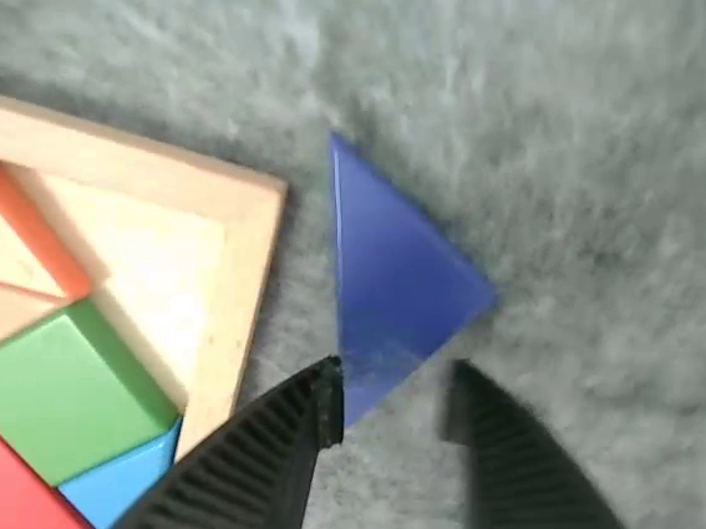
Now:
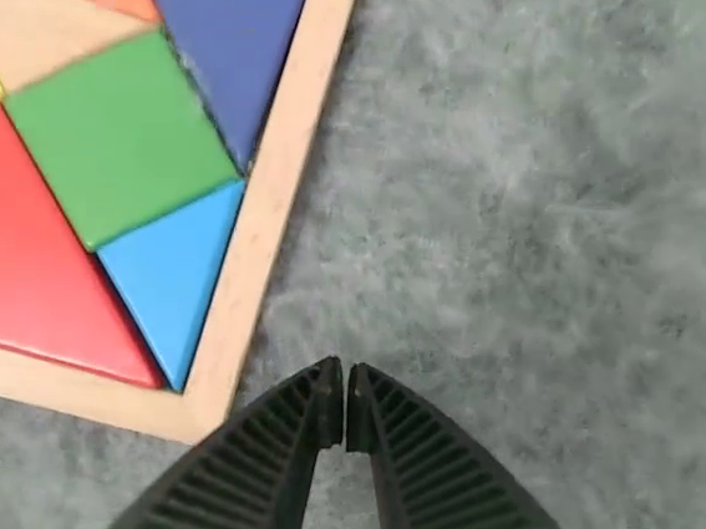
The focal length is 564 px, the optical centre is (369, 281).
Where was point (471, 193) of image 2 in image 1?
[403, 416]
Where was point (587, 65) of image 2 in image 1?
[535, 303]
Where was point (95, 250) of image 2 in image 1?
[56, 485]
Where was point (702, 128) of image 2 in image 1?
[654, 363]
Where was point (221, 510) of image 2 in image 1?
on the gripper
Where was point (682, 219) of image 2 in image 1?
[615, 442]
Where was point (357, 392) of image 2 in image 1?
on the gripper
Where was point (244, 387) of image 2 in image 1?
out of view
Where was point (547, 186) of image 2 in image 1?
hidden
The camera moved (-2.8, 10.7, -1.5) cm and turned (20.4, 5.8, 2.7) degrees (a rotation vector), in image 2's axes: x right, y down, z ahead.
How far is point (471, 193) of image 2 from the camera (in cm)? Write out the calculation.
Same point in image 1: (403, 416)
Lens distortion: small
Without the rotation = (403, 416) rotated by (-20.4, -5.8, -2.7) degrees = (359, 658)
Parallax in y = 658 − 193 = 465 px
Pixels from centre = 658 − 281 = 377 px
Depth = (focal length × move down − pixels from centre × move ahead) ÷ parallax = (564 × 10.7 − 377 × (-1.5)) ÷ 465 = (6034.8 − (-565.5)) ÷ 465 = 6600.3 ÷ 465 = 14.2 cm
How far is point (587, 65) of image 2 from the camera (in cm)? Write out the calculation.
Same point in image 1: (535, 303)
Lens distortion: small
Without the rotation = (535, 303) rotated by (-20.4, -5.8, -2.7) degrees = (490, 506)
Parallax in y = 506 − 65 = 441 px
Pixels from centre = 506 − 281 = 225 px
Depth = (focal length × move down − pixels from centre × move ahead) ÷ parallax = (564 × 10.7 − 225 × (-1.5)) ÷ 441 = (6034.8 − (-337.5)) ÷ 441 = 6372.3 ÷ 441 = 14.4 cm
